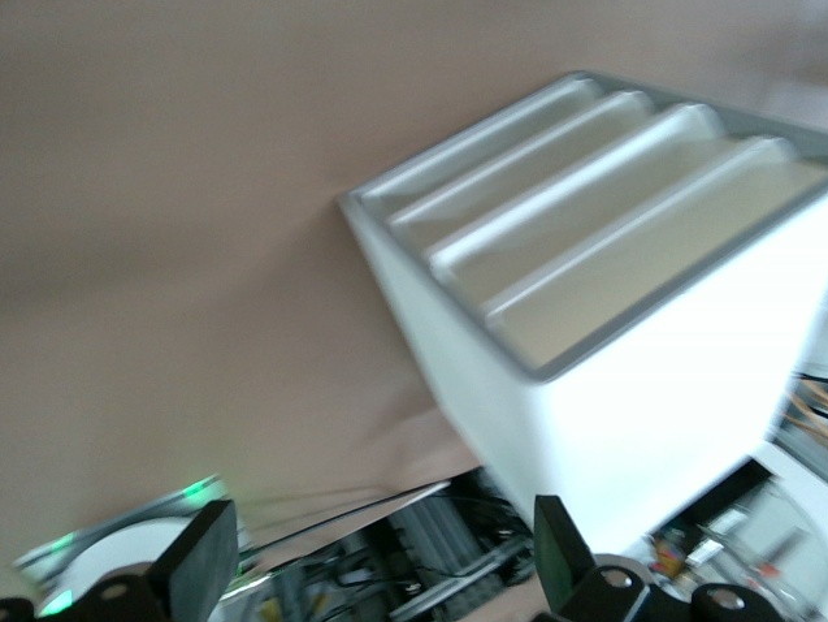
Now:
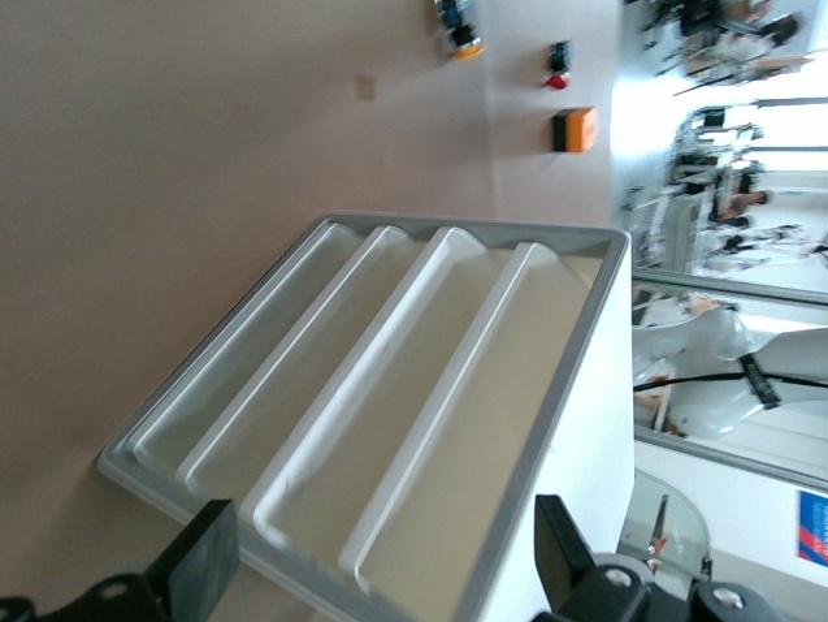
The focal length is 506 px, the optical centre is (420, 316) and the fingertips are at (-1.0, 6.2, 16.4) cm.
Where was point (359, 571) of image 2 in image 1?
[498, 314]
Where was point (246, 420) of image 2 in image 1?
[450, 201]
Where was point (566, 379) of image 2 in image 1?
[732, 248]
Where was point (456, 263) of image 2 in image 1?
[680, 142]
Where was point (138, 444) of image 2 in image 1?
[366, 194]
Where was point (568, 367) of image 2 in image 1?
[741, 239]
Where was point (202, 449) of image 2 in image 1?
[412, 209]
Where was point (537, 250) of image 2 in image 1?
[779, 144]
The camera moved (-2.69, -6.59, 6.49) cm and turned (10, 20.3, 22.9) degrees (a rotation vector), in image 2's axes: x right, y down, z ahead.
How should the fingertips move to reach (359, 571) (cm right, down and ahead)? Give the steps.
In image 1: (498, 314)
Lens distortion: small
With the camera's turn undone = (498, 314) rotated by (-10, -20.3, -22.9) degrees = (332, 407)
Shift in y = 407 - 571 = -164 px
Pixels from centre = 407 - 316 = 91 px
Depth = (focal length * move down - pixels from centre * move ahead) / shift = (506 * (-6.59) - 91 * 6.49) / (-164) = (-3334.54 - 590.59) / (-164) = -3925.13 / (-164) = 23.9 cm
Right of the camera ≈ -2.9 cm
Down from the camera ≈ 12.2 cm
Offset = (right, down, depth) - fingertips = (-2.9, 12.2, 23.9) - (-1.0, 6.2, 16.4) = (-1.9, 6.0, 7.5) cm
Between the fingers? no
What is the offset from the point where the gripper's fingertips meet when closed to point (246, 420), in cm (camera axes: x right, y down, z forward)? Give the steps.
In image 1: (450, 201)
Lens distortion: small
With the camera's turn undone = (450, 201) rotated by (-10, -20.3, -22.9) degrees = (240, 320)
Shift in y = 320 - 420 = -100 px
Pixels from centre = 320 - 316 = 4 px
Depth = (focal length * move down - pixels from centre * move ahead) / shift = (506 * (-6.59) - 4 * 6.49) / (-100) = (-3334.54 - 25.96) / (-100) = -3360.5 / (-100) = 33.6 cm
Right of the camera = (x - centre x) * depth / focal length = (246 - 420) * 33.6 / 506 = -11.6 cm
Down from the camera = (y - centre y) * depth / focal length = (420 - 316) * 33.6 / 506 = 6.9 cm
Offset = (right, down, depth) - fingertips = (-11.6, 6.9, 33.6) - (-1.0, 6.2, 16.4) = (-10.6, 0.7, 17.2) cm
Between the fingers? no
